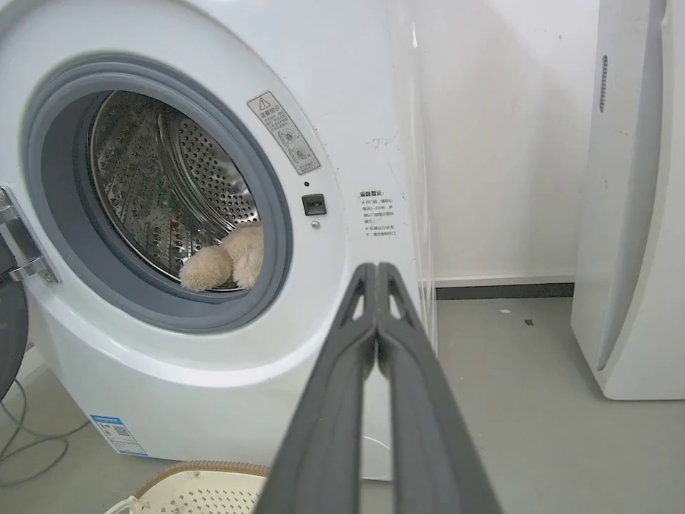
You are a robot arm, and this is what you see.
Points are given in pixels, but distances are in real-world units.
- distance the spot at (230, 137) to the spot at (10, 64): 255 millimetres
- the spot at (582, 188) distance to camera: 733 millimetres
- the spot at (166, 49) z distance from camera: 327 millimetres
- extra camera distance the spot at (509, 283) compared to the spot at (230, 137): 539 millimetres
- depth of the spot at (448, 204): 835 millimetres
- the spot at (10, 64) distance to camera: 374 millimetres
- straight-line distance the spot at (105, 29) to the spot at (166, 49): 63 millimetres
